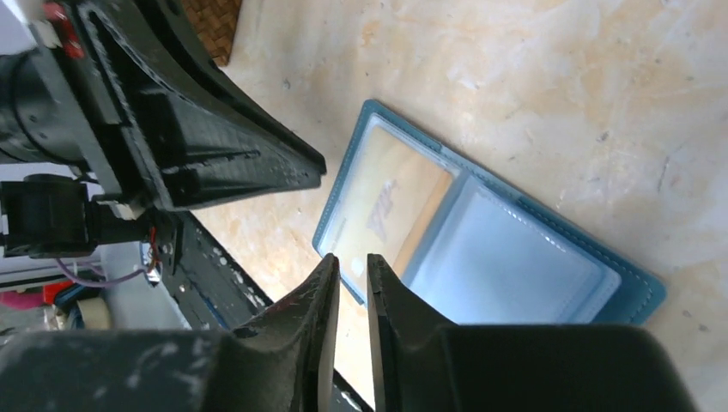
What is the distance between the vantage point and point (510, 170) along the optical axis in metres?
0.156

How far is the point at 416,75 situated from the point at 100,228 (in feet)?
1.367

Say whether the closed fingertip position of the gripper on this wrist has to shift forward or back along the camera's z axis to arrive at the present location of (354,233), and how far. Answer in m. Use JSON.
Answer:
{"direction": "forward", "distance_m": 0.070}

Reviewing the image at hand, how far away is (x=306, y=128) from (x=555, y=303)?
18.2 centimetres

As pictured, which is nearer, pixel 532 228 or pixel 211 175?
pixel 532 228

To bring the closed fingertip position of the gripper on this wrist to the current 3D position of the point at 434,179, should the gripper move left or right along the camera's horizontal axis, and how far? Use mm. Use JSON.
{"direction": "right", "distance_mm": 37}

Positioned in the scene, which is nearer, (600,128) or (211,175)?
(600,128)

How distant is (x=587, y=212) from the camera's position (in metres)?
0.136

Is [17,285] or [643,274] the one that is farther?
[17,285]

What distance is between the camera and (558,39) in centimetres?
13.9

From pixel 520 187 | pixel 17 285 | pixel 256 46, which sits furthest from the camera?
pixel 17 285

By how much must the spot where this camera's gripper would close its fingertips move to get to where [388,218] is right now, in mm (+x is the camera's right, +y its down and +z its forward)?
(17, -15, 49)

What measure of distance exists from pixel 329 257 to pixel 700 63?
13.4 cm

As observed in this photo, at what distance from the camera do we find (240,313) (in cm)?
33.8

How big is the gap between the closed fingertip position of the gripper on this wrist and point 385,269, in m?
0.030

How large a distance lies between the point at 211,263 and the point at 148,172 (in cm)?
21.3

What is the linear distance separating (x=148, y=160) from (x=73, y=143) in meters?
0.042

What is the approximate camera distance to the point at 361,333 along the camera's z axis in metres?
0.227

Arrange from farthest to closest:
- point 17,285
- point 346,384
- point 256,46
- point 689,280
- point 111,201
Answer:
point 17,285
point 256,46
point 346,384
point 111,201
point 689,280

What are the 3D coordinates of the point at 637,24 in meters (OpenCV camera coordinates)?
(0.091, -0.061, 0.122)

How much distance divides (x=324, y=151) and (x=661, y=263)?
180 mm

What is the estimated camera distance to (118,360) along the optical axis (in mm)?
32

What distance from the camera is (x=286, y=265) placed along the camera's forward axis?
28.2 centimetres

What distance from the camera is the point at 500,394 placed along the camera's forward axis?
3.1 centimetres

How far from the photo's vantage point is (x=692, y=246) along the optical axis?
0.382ft

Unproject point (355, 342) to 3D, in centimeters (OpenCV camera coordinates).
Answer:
(-0.5, 8.4, 23.2)

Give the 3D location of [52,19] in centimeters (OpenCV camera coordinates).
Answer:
(-12.3, -7.4, 14.5)
